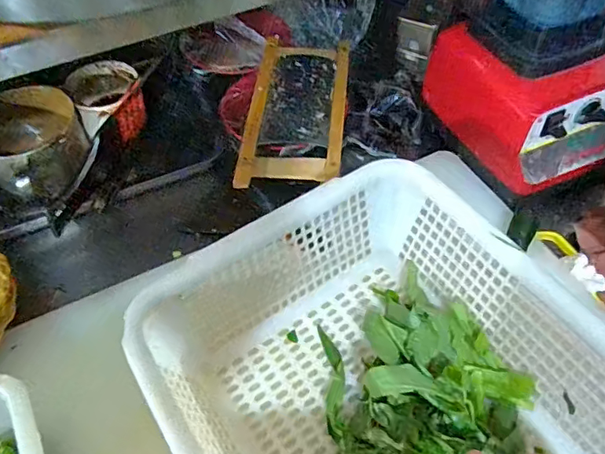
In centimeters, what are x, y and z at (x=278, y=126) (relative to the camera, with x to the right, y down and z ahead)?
(-3.1, -12.8, 65.3)

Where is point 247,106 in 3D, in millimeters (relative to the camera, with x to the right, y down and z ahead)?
(-75, -163, 689)

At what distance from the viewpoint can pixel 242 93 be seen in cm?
69.9

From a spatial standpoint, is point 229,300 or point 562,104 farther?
point 562,104

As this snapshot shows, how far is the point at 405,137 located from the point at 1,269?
1.810 ft

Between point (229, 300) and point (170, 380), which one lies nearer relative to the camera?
point (170, 380)

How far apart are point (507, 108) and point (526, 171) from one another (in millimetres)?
79

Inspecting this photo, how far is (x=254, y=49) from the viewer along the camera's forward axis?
0.793 m

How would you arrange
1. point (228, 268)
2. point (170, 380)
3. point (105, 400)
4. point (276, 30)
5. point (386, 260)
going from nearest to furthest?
point (170, 380)
point (228, 268)
point (105, 400)
point (386, 260)
point (276, 30)

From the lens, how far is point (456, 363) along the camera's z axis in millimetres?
504

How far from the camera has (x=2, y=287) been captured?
1.842 ft

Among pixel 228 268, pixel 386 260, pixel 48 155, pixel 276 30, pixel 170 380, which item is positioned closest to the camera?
pixel 170 380

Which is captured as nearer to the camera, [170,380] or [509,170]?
[170,380]

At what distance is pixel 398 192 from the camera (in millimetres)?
546

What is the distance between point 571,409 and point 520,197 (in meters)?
0.257

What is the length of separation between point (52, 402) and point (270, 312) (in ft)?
0.798

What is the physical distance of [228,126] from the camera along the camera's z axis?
0.690m

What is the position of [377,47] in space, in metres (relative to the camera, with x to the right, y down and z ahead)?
(0.117, -0.280, 0.796)

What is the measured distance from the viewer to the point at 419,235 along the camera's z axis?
554 millimetres

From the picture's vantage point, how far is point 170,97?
2.431ft

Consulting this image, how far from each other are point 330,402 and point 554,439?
213mm

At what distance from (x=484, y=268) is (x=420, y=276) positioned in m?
0.089

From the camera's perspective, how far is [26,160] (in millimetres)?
646
